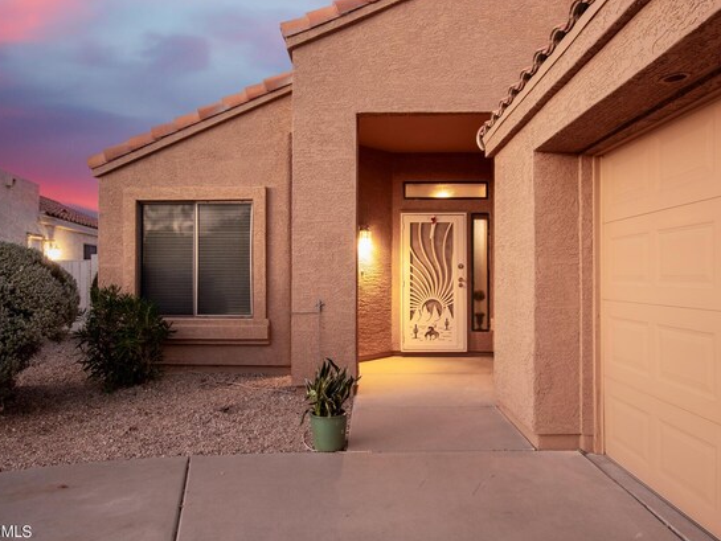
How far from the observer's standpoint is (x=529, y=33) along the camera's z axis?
671 cm

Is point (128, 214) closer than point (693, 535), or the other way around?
point (693, 535)

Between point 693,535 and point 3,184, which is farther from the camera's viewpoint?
point 3,184

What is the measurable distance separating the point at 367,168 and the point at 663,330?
6.33 meters

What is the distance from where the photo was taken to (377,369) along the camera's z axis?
8332mm

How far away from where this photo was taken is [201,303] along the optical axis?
8.01 meters

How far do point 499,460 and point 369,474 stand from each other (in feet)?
3.37

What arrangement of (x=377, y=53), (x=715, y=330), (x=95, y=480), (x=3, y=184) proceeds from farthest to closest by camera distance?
(x=3, y=184)
(x=377, y=53)
(x=95, y=480)
(x=715, y=330)

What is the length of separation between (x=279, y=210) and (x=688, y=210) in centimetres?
569

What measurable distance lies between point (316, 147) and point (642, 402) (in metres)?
4.66

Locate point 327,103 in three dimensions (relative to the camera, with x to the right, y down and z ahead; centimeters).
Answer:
(-41, -206, 685)

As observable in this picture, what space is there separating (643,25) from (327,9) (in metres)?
4.86

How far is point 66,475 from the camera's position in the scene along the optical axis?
160 inches

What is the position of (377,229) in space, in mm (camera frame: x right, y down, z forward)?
(289, -687, 9278)

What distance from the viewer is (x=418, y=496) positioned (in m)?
3.59

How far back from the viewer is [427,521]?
3.23 m

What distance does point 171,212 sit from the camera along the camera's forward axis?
26.5 feet

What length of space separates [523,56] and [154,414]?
5.93 metres

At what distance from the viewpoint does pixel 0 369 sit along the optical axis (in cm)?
520

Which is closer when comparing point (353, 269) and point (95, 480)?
point (95, 480)

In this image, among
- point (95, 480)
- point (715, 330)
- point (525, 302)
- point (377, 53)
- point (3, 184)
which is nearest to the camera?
point (715, 330)

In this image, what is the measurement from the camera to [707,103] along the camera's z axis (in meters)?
3.00

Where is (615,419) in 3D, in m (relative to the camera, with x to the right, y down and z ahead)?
(1.88, 1.10, 4.06)
